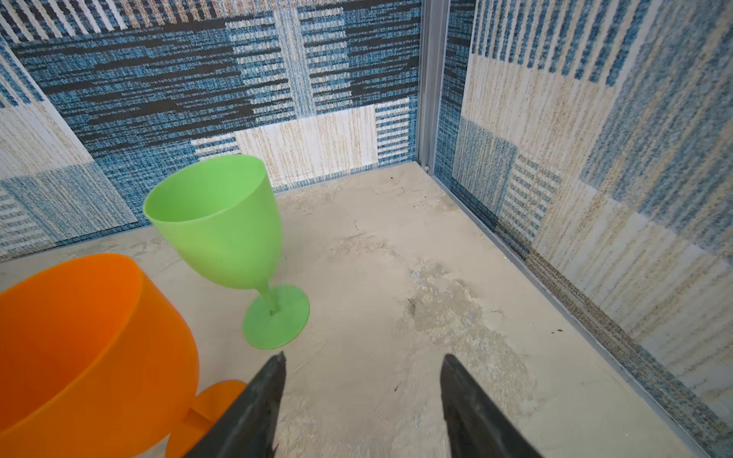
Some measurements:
Q1. Quick one: the spot at (250, 241) or the spot at (91, 112), which is farther out from the camera?
A1. spot at (91, 112)

Q2. the camera and the spot at (69, 45) less than 80 centimeters apart?
A2. Yes.

Q3. Give the 3D distance separating the spot at (497, 264) and the spot at (69, 45). [cm] Just the number.
A3. 60.3

Q4. For this image, determine the depth of the spot at (316, 430). [cm] Just the number.
A4. 21.5

Q5. Checking: how far is the spot at (346, 412) from my camera right now? [cm] Just the number.
A5. 22.2

Q6. Looking at this photo, what's the depth of the spot at (571, 115)? [cm] Just the number.
A6. 26.2

Q7. camera to the spot at (497, 264) distance pls
[cm] Just the number.
A7. 32.2

